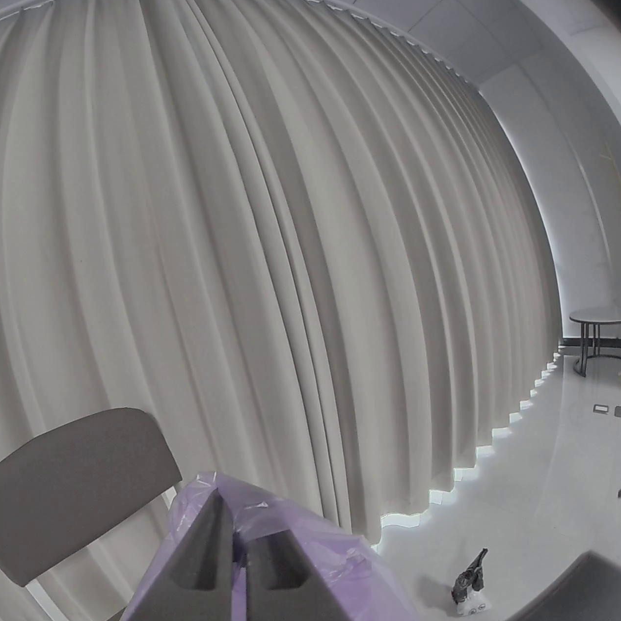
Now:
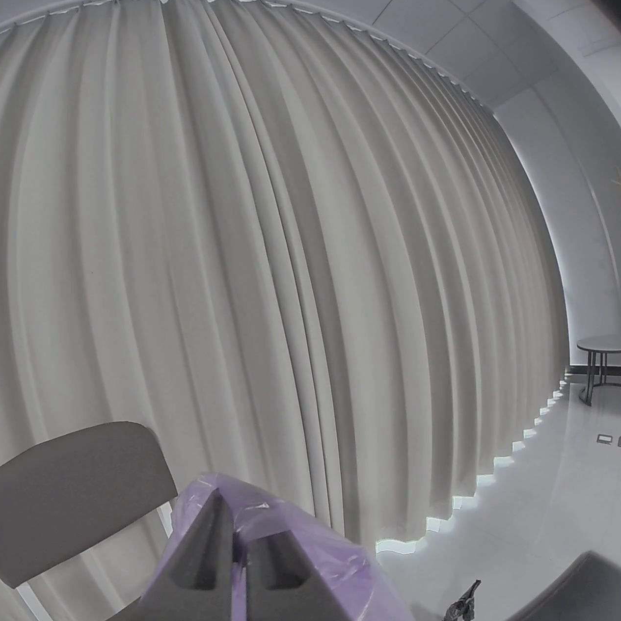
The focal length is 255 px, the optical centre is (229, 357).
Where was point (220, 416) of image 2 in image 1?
[220, 399]
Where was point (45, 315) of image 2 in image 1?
[39, 307]
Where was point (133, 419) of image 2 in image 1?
[132, 405]
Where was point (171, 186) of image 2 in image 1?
[160, 172]
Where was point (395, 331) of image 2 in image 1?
[390, 309]
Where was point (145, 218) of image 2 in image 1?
[135, 205]
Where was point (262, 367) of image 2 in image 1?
[259, 348]
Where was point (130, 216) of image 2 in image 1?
[120, 204]
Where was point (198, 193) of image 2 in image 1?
[188, 178]
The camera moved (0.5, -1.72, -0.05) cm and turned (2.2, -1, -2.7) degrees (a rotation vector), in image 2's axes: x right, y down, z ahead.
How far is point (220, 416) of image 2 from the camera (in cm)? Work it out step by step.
Match in image 1: (220, 399)
Lens distortion: small
Without the rotation = (220, 399) rotated by (-2.2, 1, 2.7) degrees = (222, 409)
Parallax in y = 409 − 416 = -7 px, too small to triangulate
Estimated depth ≈ 57.6 cm
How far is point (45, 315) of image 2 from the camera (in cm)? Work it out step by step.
Match in image 1: (39, 307)
Lens distortion: too large to triangulate
Estimated depth ≈ 50.0 cm
